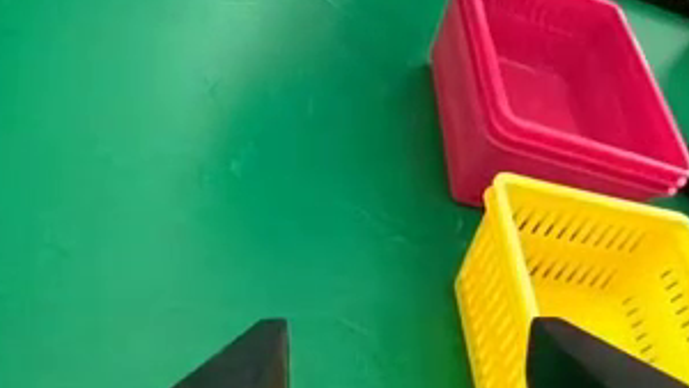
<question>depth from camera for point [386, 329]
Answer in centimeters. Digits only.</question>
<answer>31.7</answer>
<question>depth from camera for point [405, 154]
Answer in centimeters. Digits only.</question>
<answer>39.8</answer>
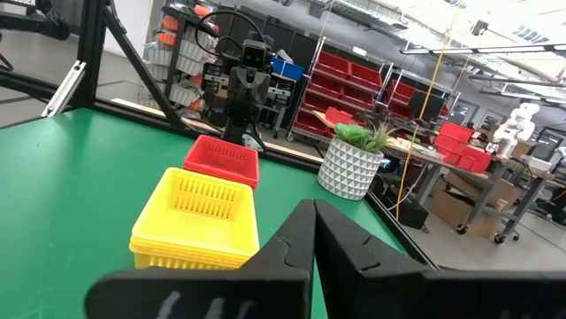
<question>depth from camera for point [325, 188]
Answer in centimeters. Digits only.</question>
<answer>67.8</answer>
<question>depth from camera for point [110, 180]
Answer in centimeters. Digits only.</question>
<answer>41.4</answer>
